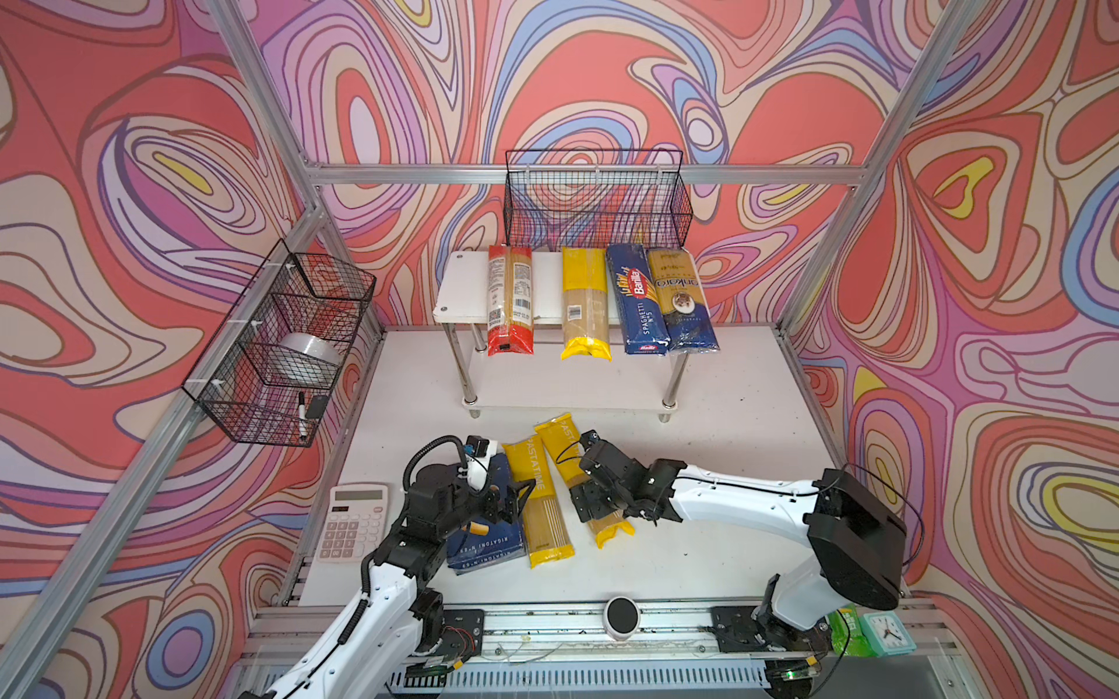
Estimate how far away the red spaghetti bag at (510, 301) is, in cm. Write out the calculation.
Physical size: about 8.7 cm
Opposite edges: (486, 301), (535, 301)
Size in pixels = 535 - 486 = 49 px
Focal length: about 430 px
Depth = focal length * physical size / size in pixels = 430 * 8.7 / 49 = 76.3 cm
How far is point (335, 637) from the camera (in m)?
0.482
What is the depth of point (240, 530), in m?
0.741
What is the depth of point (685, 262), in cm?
85.3
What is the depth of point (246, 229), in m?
0.758
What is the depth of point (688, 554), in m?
0.839
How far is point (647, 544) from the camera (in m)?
0.846
